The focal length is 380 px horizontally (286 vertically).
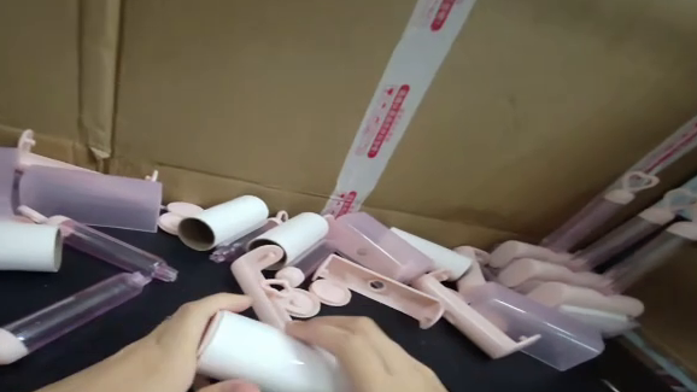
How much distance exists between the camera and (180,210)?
409 mm

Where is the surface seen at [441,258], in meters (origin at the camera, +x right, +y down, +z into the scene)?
(0.111, 0.101, 0.492)

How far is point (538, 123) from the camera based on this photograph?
51.4cm

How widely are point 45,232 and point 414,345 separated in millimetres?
335

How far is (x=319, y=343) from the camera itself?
186mm

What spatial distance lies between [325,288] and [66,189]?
290mm

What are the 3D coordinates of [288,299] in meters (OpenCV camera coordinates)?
(-0.050, 0.117, 0.318)

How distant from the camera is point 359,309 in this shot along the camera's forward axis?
1.175 ft

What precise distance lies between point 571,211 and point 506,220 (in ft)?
0.347

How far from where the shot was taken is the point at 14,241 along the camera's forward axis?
0.741 ft

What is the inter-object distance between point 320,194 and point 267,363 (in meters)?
0.335

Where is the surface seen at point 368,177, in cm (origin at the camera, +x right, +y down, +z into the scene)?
(2.1, -2.6, 49.1)

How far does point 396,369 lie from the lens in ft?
0.608

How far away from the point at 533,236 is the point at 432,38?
0.390 meters

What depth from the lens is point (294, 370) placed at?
0.597 ft

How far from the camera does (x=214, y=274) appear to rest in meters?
0.383

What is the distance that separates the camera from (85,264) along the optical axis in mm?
261
